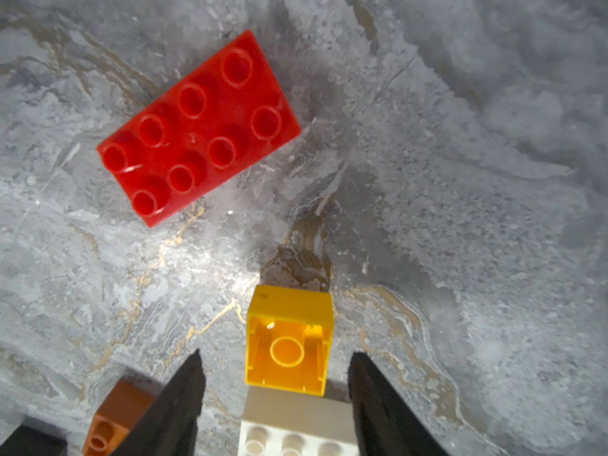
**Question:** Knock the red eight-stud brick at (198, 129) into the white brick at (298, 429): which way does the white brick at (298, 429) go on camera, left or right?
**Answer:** Right.

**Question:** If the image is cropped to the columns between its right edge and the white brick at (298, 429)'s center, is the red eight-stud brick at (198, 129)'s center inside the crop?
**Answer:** No.

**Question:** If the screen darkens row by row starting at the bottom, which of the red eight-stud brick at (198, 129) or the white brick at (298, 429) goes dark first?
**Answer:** The white brick.

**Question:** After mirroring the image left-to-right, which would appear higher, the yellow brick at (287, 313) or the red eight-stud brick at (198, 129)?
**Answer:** The red eight-stud brick.

